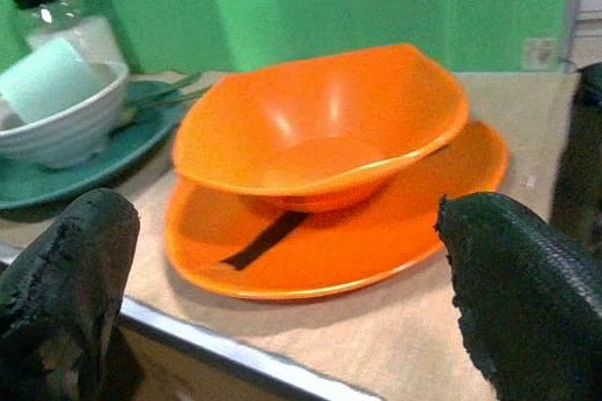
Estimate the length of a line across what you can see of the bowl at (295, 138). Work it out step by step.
True size ≈ 16.8 cm
Opposite edges: (173, 160), (466, 108)
Size in pixels = √((466 − 173)² + (160 − 108)²) = 298 px
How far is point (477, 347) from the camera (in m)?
0.086
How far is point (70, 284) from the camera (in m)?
0.069
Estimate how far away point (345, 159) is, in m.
0.333
